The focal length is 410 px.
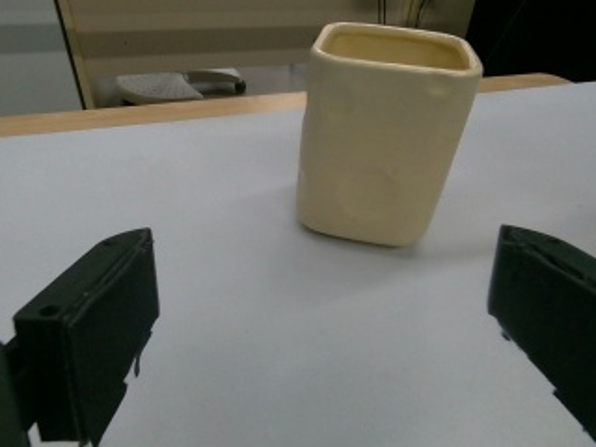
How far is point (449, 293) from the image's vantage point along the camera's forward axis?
22.8 centimetres

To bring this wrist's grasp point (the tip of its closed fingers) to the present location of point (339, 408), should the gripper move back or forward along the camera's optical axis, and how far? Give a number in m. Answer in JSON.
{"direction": "forward", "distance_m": 0.057}

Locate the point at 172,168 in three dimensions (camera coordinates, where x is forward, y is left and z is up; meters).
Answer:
(0.311, 0.098, 0.043)

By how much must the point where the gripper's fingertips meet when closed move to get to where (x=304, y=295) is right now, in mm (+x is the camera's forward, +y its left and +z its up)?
(105, 1, -31)

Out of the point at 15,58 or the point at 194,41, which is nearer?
the point at 15,58

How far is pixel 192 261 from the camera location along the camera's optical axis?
233 mm

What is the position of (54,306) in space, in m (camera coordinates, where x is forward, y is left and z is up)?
(0.062, 0.038, -0.013)

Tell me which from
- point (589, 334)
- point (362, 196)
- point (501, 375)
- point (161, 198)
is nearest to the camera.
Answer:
point (589, 334)

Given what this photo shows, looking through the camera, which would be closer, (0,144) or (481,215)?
(481,215)

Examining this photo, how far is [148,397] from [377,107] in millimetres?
168

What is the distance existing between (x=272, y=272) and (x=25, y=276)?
13.6cm

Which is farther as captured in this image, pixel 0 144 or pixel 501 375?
pixel 0 144

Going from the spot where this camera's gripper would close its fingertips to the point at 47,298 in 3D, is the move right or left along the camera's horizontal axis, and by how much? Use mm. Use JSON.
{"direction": "left", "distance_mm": 45}

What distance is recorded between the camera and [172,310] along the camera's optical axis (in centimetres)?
20.5

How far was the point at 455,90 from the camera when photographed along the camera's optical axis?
0.189 metres

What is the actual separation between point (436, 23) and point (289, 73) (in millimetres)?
1014

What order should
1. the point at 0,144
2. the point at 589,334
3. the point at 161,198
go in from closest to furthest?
the point at 589,334
the point at 161,198
the point at 0,144

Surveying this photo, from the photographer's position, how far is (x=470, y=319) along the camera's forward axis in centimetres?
21.5

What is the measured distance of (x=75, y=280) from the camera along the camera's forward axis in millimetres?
69

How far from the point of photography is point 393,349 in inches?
7.74

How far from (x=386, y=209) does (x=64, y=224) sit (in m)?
0.200

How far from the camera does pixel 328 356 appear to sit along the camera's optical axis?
19.1 cm

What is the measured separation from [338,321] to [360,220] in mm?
63

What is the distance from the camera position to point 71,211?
260mm

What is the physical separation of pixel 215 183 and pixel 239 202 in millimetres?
30

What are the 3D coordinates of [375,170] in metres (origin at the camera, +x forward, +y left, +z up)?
(0.218, -0.041, 0.028)

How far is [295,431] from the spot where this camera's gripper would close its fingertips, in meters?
0.090
